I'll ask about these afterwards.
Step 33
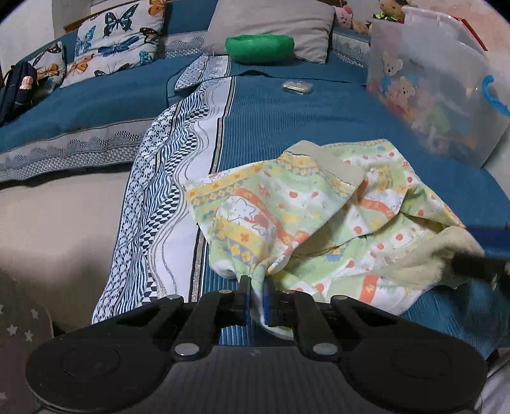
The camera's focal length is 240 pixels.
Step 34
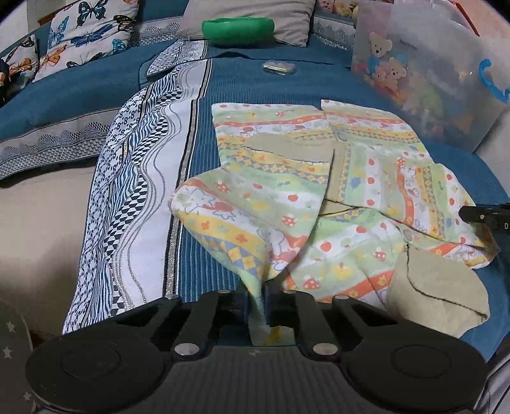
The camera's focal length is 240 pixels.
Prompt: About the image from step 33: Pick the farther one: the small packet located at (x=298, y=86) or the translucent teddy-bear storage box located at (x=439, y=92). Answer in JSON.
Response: {"result": "small packet"}

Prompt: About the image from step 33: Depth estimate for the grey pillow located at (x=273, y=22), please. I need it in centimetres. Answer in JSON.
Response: {"result_cm": 77.3}

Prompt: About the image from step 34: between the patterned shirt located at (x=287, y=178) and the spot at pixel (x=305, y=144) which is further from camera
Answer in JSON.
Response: {"result": "spot at pixel (x=305, y=144)"}

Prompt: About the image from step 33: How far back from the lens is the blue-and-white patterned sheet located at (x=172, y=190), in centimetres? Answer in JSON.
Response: {"result_cm": 28.0}

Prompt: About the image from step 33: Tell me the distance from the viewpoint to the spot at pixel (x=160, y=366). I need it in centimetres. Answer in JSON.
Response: {"result_cm": 5.0}

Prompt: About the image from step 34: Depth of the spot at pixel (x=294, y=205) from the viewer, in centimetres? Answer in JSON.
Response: {"result_cm": 19.6}

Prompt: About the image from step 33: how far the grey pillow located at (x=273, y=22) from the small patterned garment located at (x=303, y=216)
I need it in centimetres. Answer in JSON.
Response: {"result_cm": 106.3}

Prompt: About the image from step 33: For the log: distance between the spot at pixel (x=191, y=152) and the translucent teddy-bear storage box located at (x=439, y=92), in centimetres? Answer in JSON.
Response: {"result_cm": 47.6}

